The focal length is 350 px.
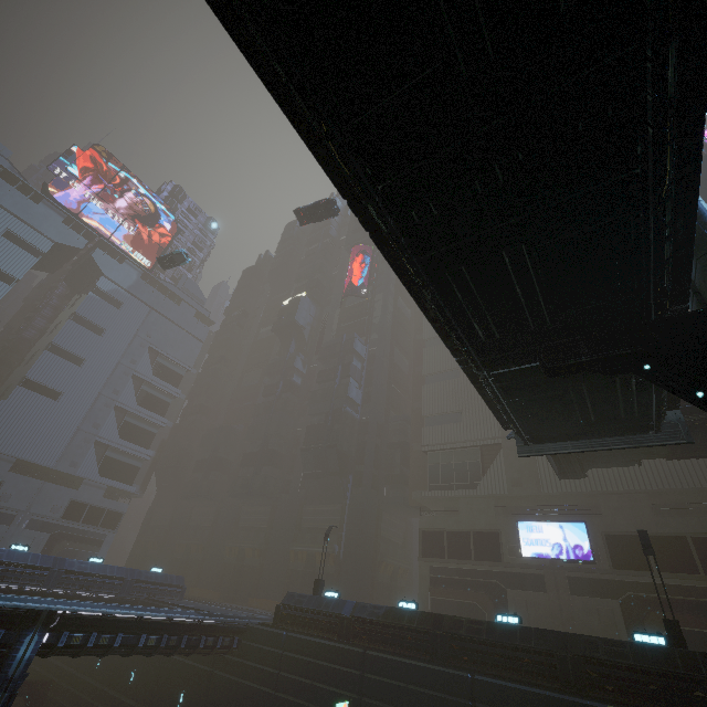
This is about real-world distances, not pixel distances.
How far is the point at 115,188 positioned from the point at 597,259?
82.2 metres

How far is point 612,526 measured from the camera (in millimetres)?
28297

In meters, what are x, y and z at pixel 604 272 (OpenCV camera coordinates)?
(5.23, -1.69, 7.36)

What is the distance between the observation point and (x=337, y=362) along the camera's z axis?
173 feet

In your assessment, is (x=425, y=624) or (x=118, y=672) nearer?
(x=425, y=624)

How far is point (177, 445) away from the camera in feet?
221

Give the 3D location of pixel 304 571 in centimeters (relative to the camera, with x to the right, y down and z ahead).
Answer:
(-557, 2473, 4006)

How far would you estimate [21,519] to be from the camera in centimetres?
4531

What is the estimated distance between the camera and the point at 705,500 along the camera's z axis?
27938mm

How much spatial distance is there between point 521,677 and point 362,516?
25354 mm

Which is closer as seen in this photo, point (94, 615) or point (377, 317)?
point (94, 615)

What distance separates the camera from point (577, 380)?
10.6 meters

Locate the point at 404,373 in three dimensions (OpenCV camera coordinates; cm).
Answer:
(844, 336, 5806)

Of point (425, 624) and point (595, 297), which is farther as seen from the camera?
point (425, 624)

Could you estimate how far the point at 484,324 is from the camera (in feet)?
29.8

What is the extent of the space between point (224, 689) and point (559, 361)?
1145 inches

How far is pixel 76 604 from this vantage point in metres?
18.8

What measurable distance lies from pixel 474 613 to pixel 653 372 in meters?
31.5

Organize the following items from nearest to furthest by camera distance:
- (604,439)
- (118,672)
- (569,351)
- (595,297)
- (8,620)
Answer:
(595,297), (569,351), (604,439), (8,620), (118,672)

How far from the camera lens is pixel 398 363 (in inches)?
2320

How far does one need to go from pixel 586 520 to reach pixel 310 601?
23.1 metres

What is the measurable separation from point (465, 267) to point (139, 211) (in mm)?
79918

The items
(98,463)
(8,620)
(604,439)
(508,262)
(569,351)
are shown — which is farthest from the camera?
(98,463)
